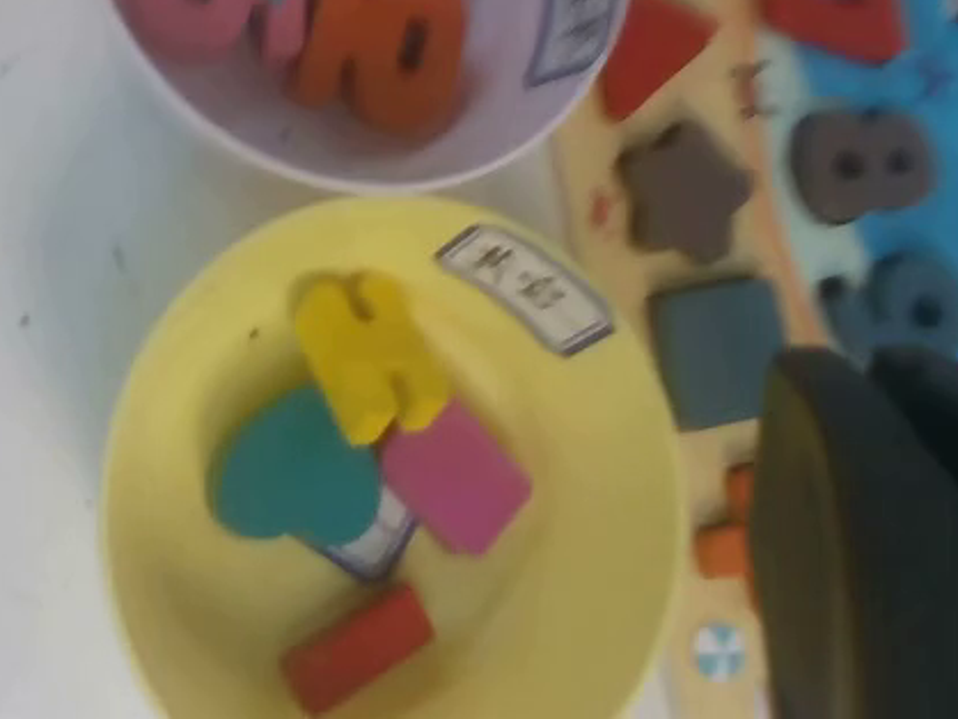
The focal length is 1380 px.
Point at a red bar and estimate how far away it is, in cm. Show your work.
Pixel: (356, 653)
Edges: (339, 620), (377, 677)
Span in pixels = √((377 − 339)² + (677 − 620)²) = 69 px
True span ≈ 1.4 cm
Distance = focal length × true span / span in pixels = 1380 × 1.4 / 69 = 28.0 cm
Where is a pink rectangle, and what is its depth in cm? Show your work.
Pixel: (459, 475)
Edges: (415, 433), (502, 529)
Span in pixels = √((502 − 415)² + (529 − 433)²) = 130 px
True span ≈ 2.9 cm
Distance = focal length × true span / span in pixels = 1380 × 2.9 / 130 = 30.8 cm
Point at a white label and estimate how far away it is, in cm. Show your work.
Pixel: (523, 285)
Edges: (460, 232), (599, 340)
Span in pixels = √((599 − 460)² + (340 − 232)²) = 176 px
True span ≈ 3.9 cm
Distance = focal length × true span / span in pixels = 1380 × 3.9 / 176 = 30.6 cm
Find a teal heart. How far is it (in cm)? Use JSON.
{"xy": [287, 470], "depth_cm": 29.6}
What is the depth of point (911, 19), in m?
0.377
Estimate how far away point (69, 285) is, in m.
0.300
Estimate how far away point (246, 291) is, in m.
0.300
